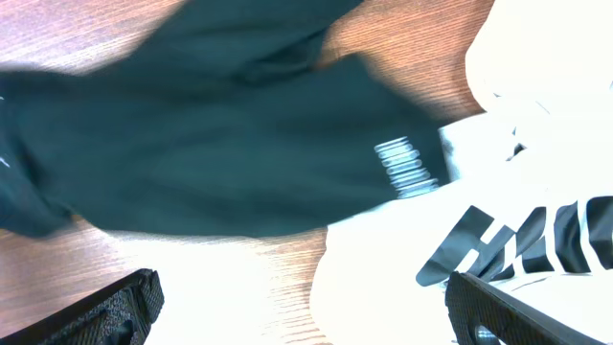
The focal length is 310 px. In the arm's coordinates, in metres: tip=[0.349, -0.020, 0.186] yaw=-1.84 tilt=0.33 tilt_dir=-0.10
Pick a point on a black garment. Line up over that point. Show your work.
Black garment: pixel (207, 139)
Going straight down, the gripper lands at: (316, 188)
Offset right in the picture ≈ -0.100 m
Offset up in the picture ≈ 0.044 m
Picture right, in the arm's axes = (cos(yaw), sin(yaw)) = (cos(-1.84), sin(-1.84)) = (-0.266, -0.964)
Picture up, in the arm's axes = (-sin(yaw), cos(yaw)) = (0.964, -0.266)
Move = offset right × picture right + offset up × picture up = -0.100 × (-0.266, -0.964) + 0.044 × (0.964, -0.266) = (0.069, 0.085) m
New position = tip + move = (0.349, -0.020) + (0.069, 0.085) = (0.418, 0.065) m
Distance to move = √(0.069² + 0.085²) = 0.109 m
Lined up before moving (within 0.02 m)? 0.109 ≥ 0.02, so no
